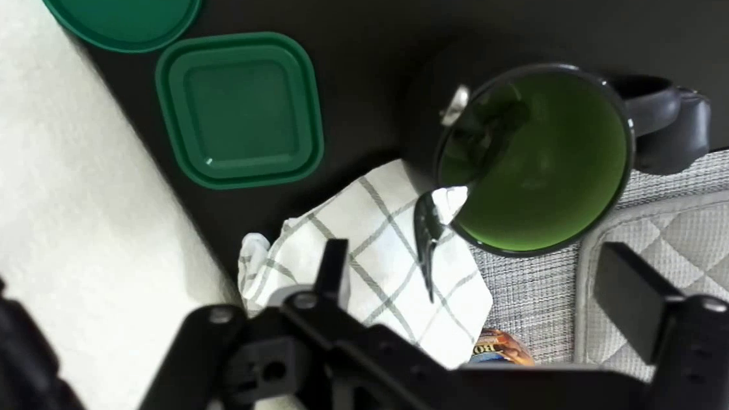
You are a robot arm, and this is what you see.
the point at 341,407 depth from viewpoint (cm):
9.7
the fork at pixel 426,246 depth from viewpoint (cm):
31.0
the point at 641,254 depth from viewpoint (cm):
33.3
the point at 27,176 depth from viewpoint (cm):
20.2
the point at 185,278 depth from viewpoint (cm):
29.1
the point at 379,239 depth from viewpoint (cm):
29.1
